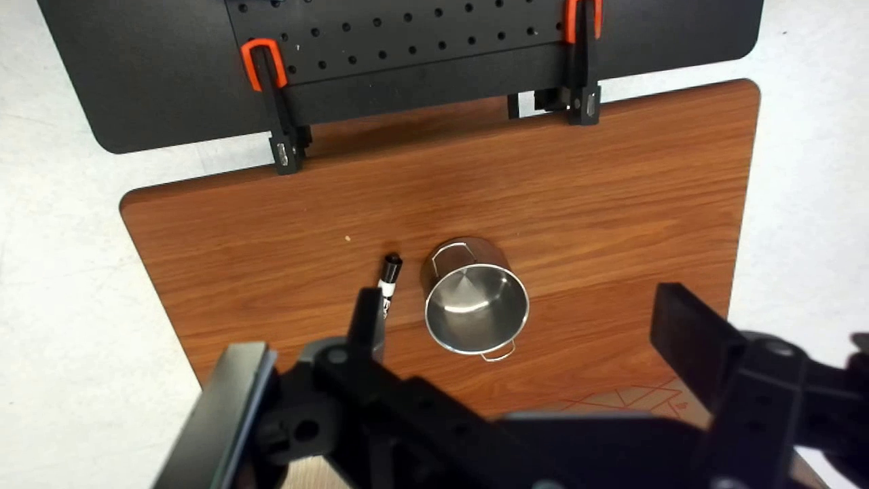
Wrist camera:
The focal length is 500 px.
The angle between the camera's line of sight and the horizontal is 65 degrees.
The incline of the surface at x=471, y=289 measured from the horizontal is 8 degrees.
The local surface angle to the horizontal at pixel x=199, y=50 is 3 degrees.
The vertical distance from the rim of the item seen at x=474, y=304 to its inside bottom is 6.3 centimeters.
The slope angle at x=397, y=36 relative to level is 1 degree.
